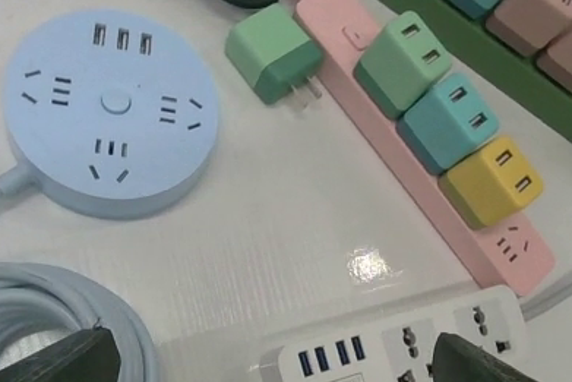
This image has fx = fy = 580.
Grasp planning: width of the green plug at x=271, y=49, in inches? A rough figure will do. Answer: 2 inches
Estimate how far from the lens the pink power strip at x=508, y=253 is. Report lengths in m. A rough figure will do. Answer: 0.35 meters
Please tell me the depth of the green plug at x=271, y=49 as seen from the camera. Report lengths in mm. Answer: 333 millimeters
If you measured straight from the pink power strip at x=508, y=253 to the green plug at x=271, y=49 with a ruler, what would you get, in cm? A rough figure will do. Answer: 19 centimeters
